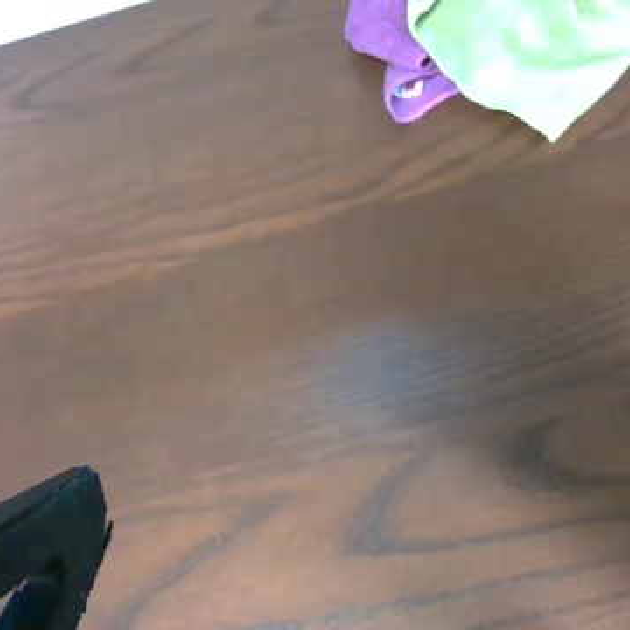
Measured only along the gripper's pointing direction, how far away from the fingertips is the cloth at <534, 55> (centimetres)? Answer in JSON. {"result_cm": 39.0}
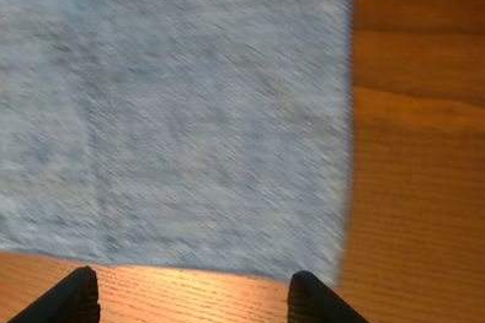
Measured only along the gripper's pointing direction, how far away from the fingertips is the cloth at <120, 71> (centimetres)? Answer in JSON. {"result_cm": 15.5}
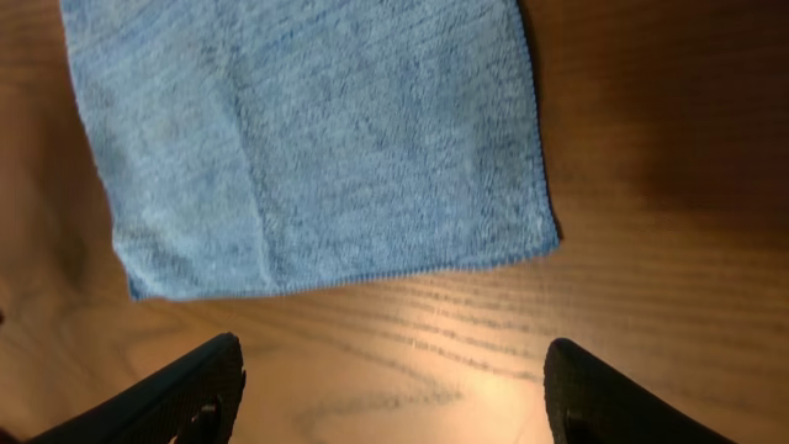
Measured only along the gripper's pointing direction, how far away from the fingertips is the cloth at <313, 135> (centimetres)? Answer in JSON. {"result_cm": 12.1}
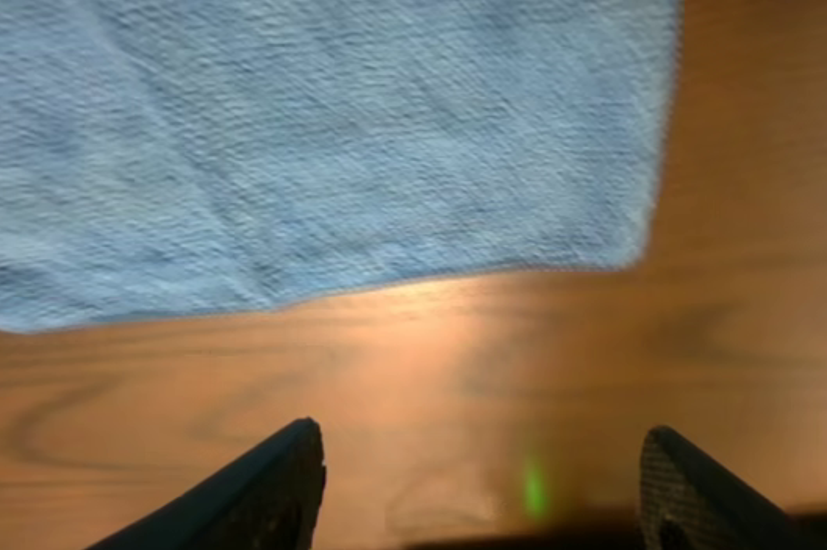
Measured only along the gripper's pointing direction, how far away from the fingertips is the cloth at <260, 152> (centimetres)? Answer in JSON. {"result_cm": 8.7}
